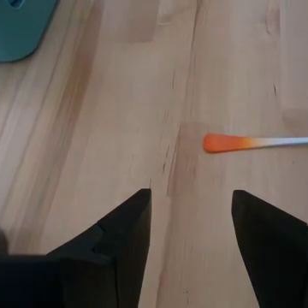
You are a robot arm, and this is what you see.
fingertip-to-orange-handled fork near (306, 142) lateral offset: 10.4 cm right.
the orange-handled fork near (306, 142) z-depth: 23.4 cm.
